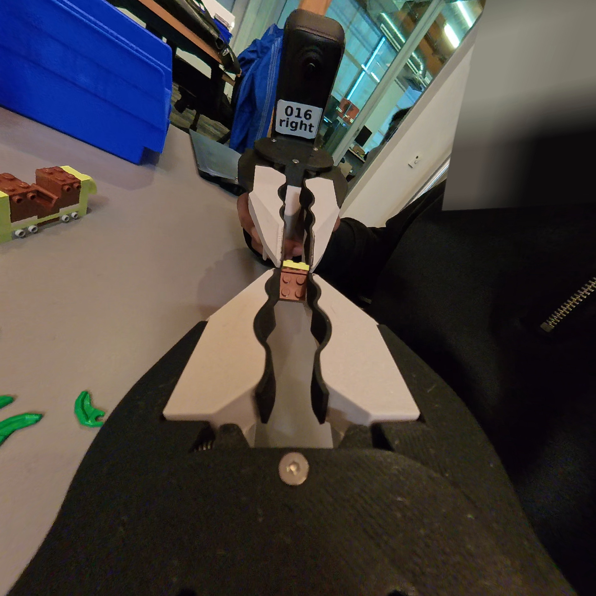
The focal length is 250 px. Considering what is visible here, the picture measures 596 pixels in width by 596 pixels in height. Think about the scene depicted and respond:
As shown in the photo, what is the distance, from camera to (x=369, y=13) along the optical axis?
13.951 feet

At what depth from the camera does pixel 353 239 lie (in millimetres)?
342

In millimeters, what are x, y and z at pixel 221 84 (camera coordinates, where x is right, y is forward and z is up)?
(-465, 1527, 1302)

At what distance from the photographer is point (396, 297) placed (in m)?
0.259

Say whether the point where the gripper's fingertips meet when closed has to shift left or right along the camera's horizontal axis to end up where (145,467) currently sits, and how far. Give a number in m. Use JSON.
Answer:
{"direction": "left", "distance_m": 0.033}

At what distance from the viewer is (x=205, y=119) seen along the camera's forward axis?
294.0cm

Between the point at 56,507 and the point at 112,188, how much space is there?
25.2 centimetres

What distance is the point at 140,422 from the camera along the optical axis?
0.062 m

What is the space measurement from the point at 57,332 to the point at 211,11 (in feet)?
8.282

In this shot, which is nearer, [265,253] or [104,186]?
[265,253]

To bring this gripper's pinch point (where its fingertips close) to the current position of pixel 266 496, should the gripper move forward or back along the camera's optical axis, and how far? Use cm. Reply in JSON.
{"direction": "back", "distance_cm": 10.6}

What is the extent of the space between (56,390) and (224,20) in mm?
2528

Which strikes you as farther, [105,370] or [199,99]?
[199,99]

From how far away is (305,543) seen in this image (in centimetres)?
4.1

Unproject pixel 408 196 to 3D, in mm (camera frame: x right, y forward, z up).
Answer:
(1325, 3003, 1221)

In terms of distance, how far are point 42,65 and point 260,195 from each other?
0.778 ft

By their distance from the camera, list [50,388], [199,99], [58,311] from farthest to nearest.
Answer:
1. [199,99]
2. [58,311]
3. [50,388]

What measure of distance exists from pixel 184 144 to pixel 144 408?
48.4cm

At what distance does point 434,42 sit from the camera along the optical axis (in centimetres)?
350.8

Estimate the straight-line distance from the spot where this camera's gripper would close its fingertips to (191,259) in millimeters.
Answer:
131

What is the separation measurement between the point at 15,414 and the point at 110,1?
1.853 metres

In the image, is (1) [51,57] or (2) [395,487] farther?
(1) [51,57]

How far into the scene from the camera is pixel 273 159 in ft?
0.685

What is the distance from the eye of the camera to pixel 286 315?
26.0 centimetres

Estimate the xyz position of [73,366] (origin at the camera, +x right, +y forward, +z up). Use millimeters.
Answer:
(-116, 129, -35)

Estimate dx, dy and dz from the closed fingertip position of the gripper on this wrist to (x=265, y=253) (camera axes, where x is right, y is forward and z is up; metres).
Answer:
(-0.026, 0.053, 0.022)

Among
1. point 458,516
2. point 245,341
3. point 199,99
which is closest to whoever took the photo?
point 458,516
